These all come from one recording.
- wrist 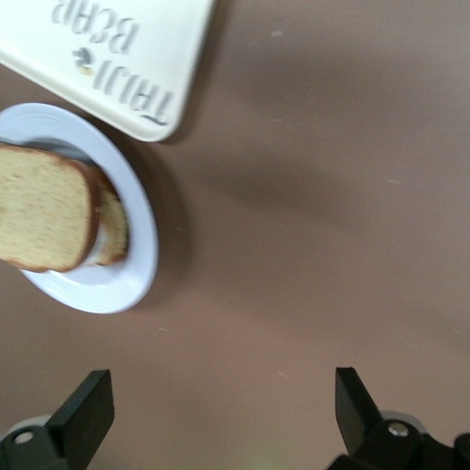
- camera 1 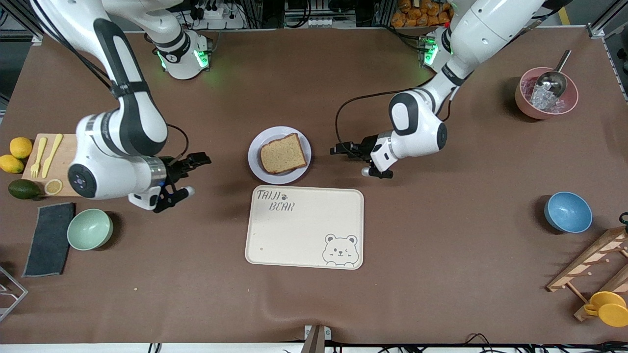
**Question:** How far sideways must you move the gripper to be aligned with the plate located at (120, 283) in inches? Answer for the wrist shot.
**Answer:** Left by 4.7 inches.

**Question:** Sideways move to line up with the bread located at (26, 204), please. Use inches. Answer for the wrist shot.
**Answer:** Left by 7.3 inches.

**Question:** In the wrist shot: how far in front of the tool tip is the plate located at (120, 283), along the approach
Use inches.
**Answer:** 8.8 inches.

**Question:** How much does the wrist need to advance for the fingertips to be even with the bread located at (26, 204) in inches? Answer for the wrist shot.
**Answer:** 7.2 inches.

